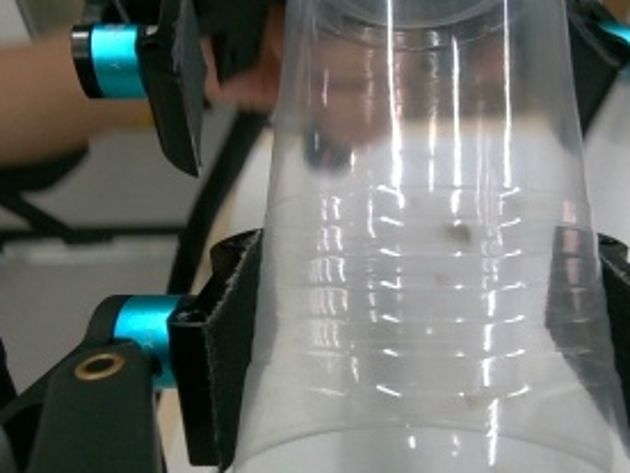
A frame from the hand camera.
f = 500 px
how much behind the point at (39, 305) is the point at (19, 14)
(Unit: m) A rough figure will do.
1.2 metres

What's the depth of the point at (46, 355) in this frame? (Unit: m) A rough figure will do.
1.2 metres

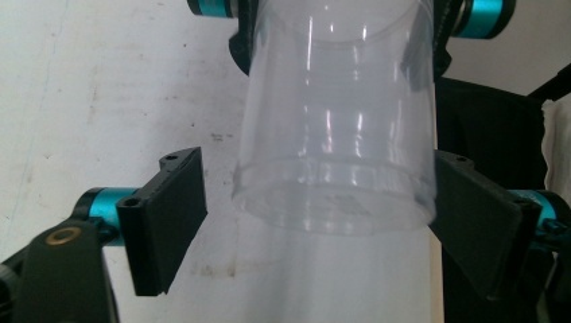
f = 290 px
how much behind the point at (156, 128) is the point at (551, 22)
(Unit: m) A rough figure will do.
0.8 metres

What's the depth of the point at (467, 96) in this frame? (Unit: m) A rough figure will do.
0.4 metres

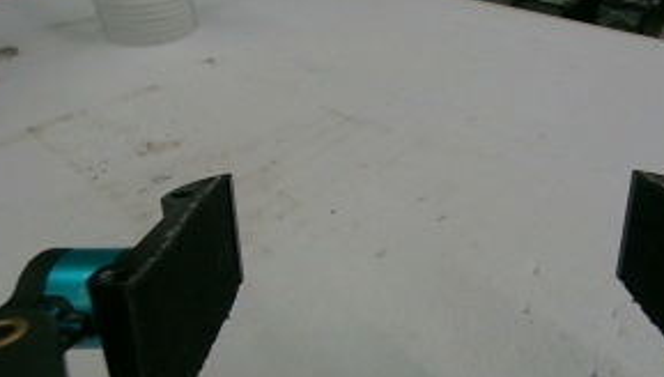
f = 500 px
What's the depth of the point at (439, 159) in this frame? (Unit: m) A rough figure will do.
0.2 metres

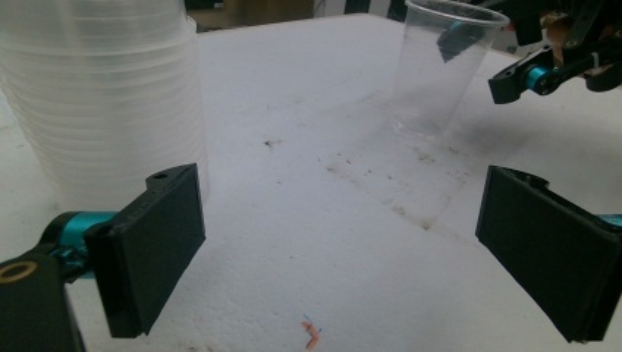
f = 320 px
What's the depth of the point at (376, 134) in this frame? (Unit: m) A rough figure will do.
0.3 metres

